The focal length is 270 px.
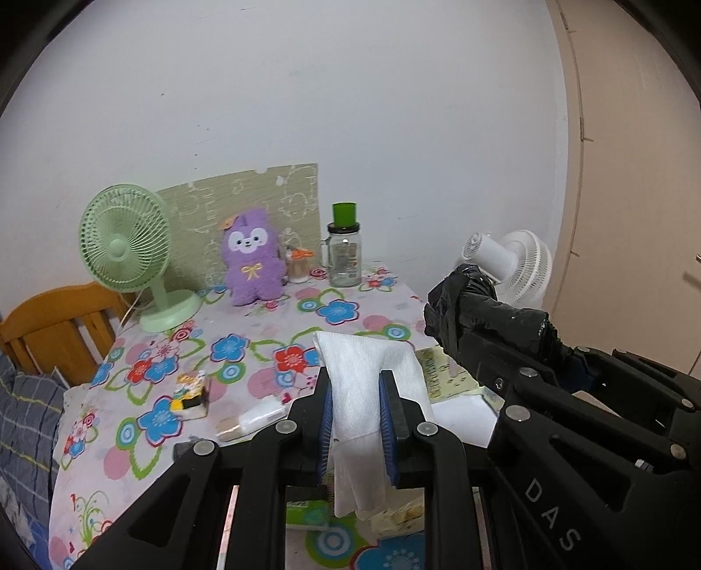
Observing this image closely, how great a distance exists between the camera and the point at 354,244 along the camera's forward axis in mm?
576

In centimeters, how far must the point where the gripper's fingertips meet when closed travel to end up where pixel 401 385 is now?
2.4

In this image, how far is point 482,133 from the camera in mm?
659

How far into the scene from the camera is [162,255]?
0.406 metres

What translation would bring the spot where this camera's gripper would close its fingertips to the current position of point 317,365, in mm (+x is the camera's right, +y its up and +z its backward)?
(-53, -54, -265)

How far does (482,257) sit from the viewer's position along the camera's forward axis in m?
0.679

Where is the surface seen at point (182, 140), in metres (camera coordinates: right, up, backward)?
(-0.407, 0.395, -0.454)

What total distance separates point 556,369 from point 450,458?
7.3cm

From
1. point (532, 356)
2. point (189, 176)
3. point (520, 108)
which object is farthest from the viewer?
point (520, 108)

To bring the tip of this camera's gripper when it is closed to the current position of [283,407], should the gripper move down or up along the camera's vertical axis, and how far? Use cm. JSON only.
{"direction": "down", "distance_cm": 8.7}

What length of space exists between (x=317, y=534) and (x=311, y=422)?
0.204 metres

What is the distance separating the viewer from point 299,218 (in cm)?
65.1

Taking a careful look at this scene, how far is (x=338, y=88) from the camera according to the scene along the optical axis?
1.665 ft

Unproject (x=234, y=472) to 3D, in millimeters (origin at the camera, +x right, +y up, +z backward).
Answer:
(-35, -48, -62)

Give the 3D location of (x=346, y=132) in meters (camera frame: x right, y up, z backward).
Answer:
(-0.017, 0.436, -0.574)

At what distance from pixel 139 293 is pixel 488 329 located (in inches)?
32.22

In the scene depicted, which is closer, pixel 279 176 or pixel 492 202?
pixel 279 176

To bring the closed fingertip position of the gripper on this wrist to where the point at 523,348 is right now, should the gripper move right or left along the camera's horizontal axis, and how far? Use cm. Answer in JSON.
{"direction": "right", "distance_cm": 7.1}

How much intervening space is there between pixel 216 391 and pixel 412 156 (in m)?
0.717

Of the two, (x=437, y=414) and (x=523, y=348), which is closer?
(x=523, y=348)

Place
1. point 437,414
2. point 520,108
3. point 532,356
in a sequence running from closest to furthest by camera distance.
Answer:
point 532,356 < point 437,414 < point 520,108

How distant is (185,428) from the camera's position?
0.922ft

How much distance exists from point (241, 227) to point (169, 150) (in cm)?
28.8

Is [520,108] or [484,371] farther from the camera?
[520,108]

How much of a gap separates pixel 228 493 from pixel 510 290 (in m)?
0.791

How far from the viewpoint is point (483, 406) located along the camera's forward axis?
30.0 centimetres

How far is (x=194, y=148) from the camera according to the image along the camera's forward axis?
477 millimetres
